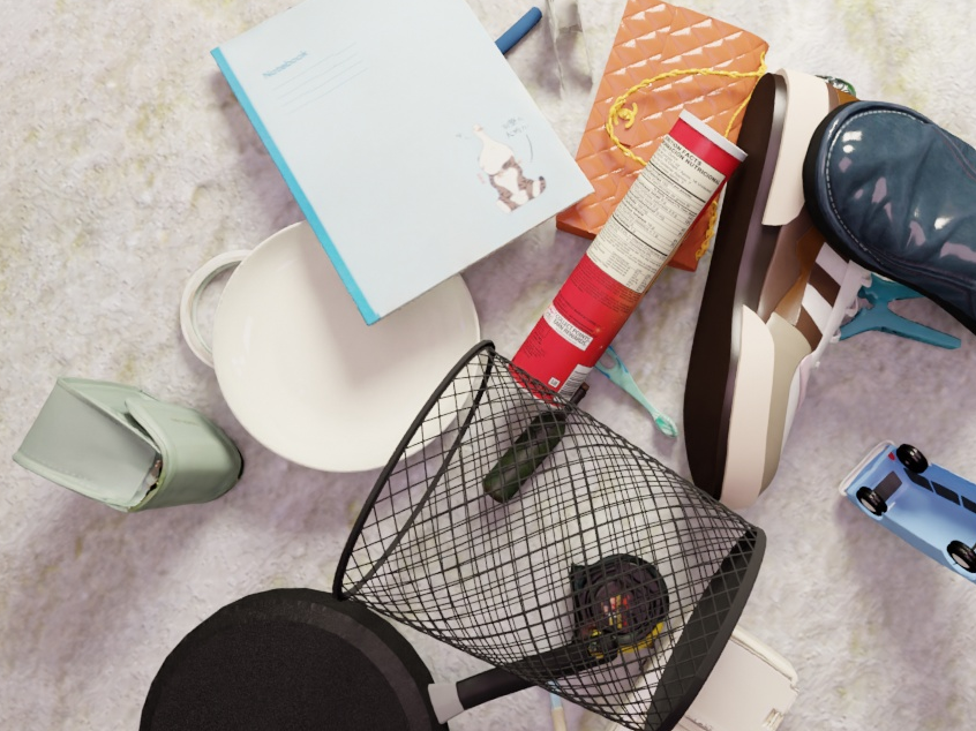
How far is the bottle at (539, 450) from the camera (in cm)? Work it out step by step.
Edges: (586, 384), (490, 497)
Real size parallel to the image plane ≈ 10.7 cm
Size in pixels = √((586 - 490)² + (497 - 384)²) = 148 px
Focal length ≈ 1060 px
Distance from the camera = focal length · real size / size in pixels = 1060 · 10.7 / 148 = 76.6 cm
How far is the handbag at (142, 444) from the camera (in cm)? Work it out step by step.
Edges: (41, 407), (232, 488)
Real size parallel to the image plane ≈ 14.1 cm
Size in pixels = √((232 - 41)² + (488 - 407)²) = 207 px
Distance from the camera = focal length · real size / size in pixels = 1060 · 14.1 / 207 = 72.2 cm
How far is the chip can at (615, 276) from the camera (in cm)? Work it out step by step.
Edges: (715, 132), (529, 391)
Real size parallel to the image plane ≈ 21.6 cm
Size in pixels = √((715 - 529)² + (391 - 132)²) = 319 px
Distance from the camera = focal length · real size / size in pixels = 1060 · 21.6 / 319 = 71.8 cm
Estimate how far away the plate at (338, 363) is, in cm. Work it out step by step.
Edges: (184, 339), (480, 339)
Real size parallel to the image plane ≈ 21.1 cm
Size in pixels = 480 - 184 = 296 px
Distance from the camera = focal length · real size / size in pixels = 1060 · 21.1 / 296 = 75.6 cm
